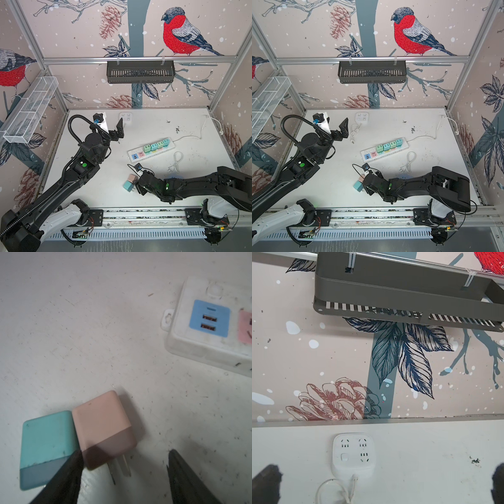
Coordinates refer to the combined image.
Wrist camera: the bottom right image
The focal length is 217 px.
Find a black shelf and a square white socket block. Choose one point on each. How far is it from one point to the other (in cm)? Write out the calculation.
Black shelf: at (411, 296), depth: about 37.2 cm
Square white socket block: at (353, 454), depth: about 49.1 cm
Offset in the image plane: about 32.9 cm
Depth offset = 49.1 - 37.2 = 11.9 cm
Total distance = sqrt(offset in the image plane^2 + depth offset^2) = sqrt(32.9^2 + 11.9^2) = 35.0 cm
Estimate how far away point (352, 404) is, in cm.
64.3
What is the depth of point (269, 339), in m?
0.519
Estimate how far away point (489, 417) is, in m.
0.775
